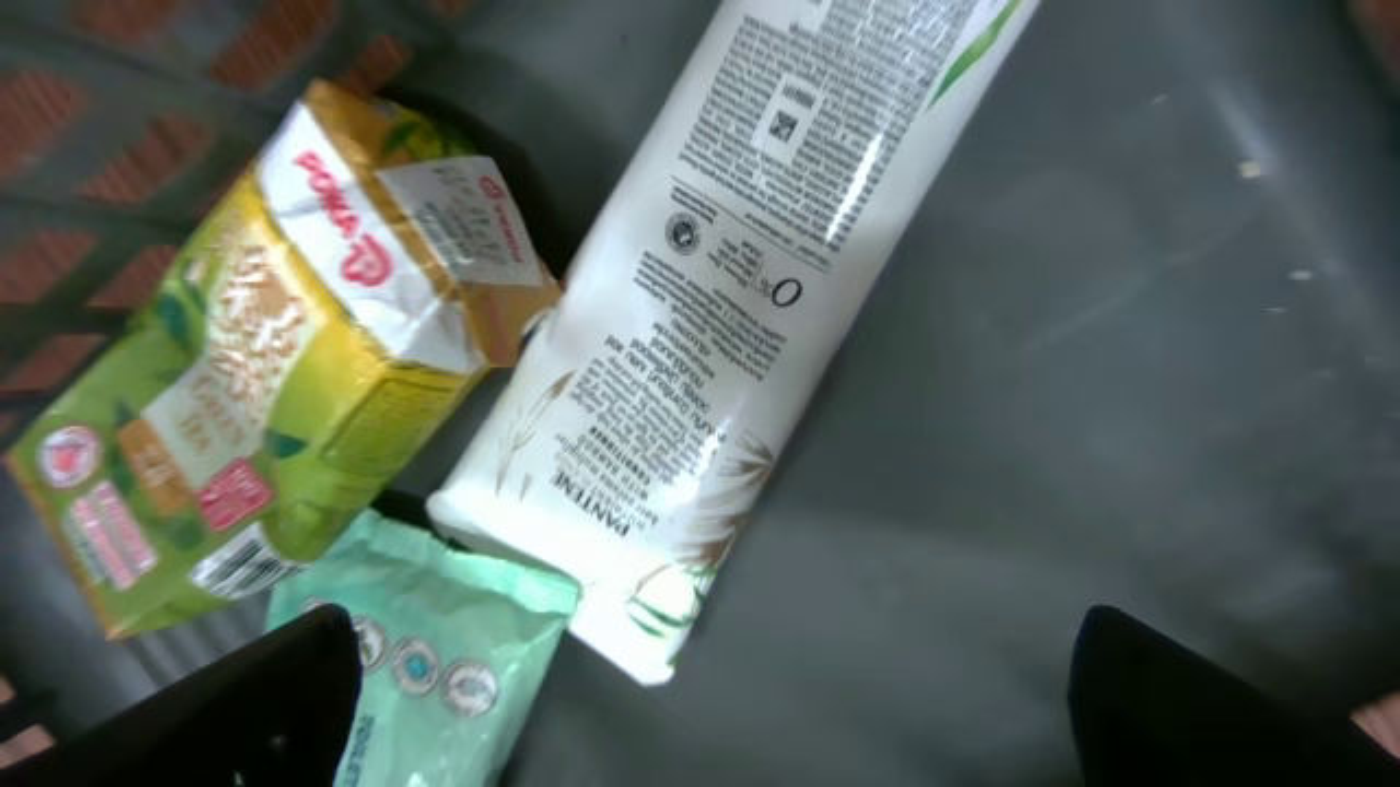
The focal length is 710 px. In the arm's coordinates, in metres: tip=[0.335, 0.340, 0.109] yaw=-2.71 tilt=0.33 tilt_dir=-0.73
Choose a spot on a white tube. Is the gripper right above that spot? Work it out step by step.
White tube: at (615, 468)
Where the gripper would land: (735, 511)
Offset right in the picture ≈ -0.026 m
Offset up in the picture ≈ 0.009 m
Picture right, in the arm's axes = (cos(yaw), sin(yaw)) = (cos(-2.71), sin(-2.71)) = (-0.908, -0.418)
Picture up, in the arm's axes = (-sin(yaw), cos(yaw)) = (0.418, -0.908)
Move = offset right * picture right + offset up * picture up = -0.026 * (-0.908, -0.418) + 0.009 * (0.418, -0.908) = (0.027, 0.003) m
Target = tip + move = (0.335, 0.340) + (0.027, 0.003) = (0.362, 0.343) m
Length of the move = sqrt(0.027^2 + 0.003^2) = 0.027 m
Lined up (within 0.02 m)? 0.027 >= 0.02, so no
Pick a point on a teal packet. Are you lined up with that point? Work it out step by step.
Teal packet: at (460, 613)
Where the gripper would land: (735, 511)
Offset right in the picture ≈ -0.069 m
Offset up in the picture ≈ -0.033 m
Picture right, in the arm's axes = (cos(yaw), sin(yaw)) = (cos(-2.71), sin(-2.71)) = (-0.908, -0.418)
Picture up, in the arm's axes = (-sin(yaw), cos(yaw)) = (0.418, -0.908)
Move = offset right * picture right + offset up * picture up = -0.069 * (-0.908, -0.418) + (-0.033) * (0.418, -0.908) = (0.049, 0.059) m
Target = tip + move = (0.335, 0.340) + (0.049, 0.059) = (0.384, 0.399) m
Length of the move = sqrt(0.049^2 + 0.059^2) = 0.077 m
Lined up (within 0.02 m)? 0.077 >= 0.02, so no
